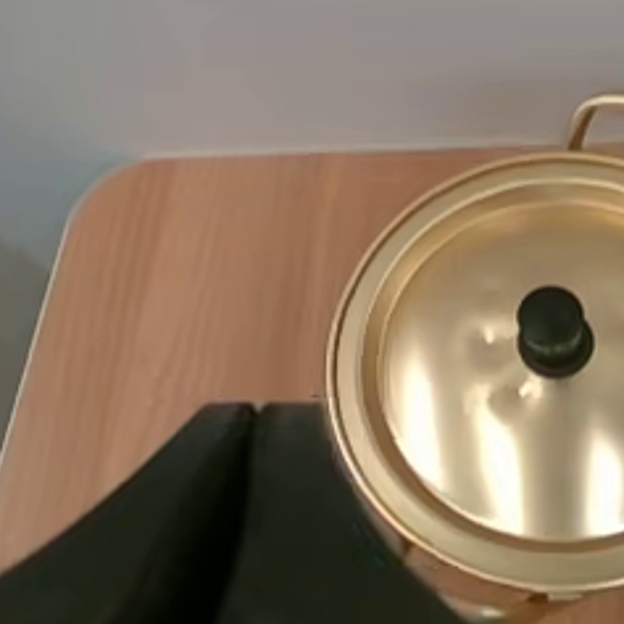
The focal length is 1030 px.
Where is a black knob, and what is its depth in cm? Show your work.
Pixel: (554, 338)
Edge pixels: (552, 287), (559, 376)
Size in pixels = √((559 − 552)² + (376 − 287)²) = 89 px
Actual size ≈ 3.2 cm
Distance from the camera = focal length × actual size / size in pixels = 1030 × 3.2 / 89 = 37.0 cm
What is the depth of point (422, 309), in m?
0.394
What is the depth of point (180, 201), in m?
0.539
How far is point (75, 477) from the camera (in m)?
0.475
